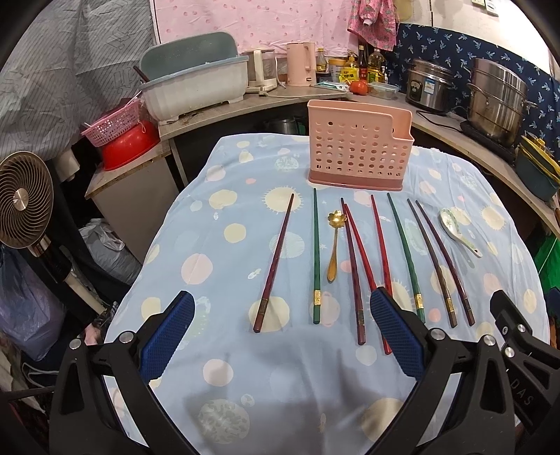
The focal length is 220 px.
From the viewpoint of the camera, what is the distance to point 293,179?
0.41 m

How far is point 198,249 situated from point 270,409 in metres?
0.23

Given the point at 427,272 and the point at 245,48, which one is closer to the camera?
the point at 427,272

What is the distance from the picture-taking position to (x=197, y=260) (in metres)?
0.28

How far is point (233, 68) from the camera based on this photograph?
60.2 cm

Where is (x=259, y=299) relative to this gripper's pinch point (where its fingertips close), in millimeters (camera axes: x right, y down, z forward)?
(-24, 50, 113)

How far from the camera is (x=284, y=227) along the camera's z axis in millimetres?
321

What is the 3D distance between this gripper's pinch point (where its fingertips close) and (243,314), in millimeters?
125

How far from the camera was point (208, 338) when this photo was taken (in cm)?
20.5

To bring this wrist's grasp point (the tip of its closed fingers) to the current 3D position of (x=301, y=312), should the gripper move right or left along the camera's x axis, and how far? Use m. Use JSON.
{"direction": "right", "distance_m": 0.024}

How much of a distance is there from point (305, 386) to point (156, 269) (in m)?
0.25

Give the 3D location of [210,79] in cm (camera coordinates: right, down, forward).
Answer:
(-24.4, -51.2, 59.2)

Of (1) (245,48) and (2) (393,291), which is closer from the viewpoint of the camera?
(2) (393,291)

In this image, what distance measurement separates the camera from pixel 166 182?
693 millimetres

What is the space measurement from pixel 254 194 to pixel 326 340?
270 mm

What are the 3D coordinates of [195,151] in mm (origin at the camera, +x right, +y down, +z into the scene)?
(-302, -270, 692)

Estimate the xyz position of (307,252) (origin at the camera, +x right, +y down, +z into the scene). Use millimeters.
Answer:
(36, 34, 288)

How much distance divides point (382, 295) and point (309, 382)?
13.8cm

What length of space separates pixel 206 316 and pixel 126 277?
797 millimetres

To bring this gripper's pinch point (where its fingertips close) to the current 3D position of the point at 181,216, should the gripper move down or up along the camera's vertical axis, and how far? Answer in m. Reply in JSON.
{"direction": "up", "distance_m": 0.054}

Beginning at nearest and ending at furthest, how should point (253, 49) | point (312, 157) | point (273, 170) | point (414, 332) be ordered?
point (414, 332) < point (312, 157) < point (273, 170) < point (253, 49)

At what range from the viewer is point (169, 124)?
2.025 feet

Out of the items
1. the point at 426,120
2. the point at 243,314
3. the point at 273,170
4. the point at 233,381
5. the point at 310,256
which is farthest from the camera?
the point at 426,120

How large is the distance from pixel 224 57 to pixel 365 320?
1015mm

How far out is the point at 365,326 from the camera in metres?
0.21

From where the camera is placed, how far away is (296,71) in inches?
33.93

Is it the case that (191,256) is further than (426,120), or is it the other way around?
(426,120)
